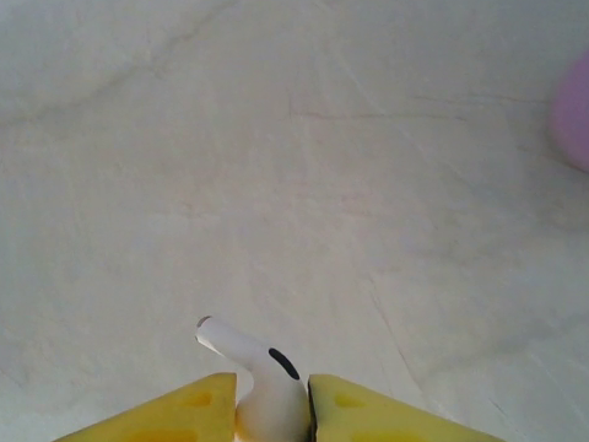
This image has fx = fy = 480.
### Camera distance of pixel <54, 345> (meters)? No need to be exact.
0.24 m

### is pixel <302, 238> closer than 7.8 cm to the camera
No

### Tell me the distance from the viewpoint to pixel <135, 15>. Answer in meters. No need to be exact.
0.22 m

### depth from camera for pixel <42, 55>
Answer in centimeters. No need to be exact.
24 cm

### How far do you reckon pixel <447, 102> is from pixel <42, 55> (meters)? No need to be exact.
0.21 m

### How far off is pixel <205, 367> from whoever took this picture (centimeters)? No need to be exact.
21 cm

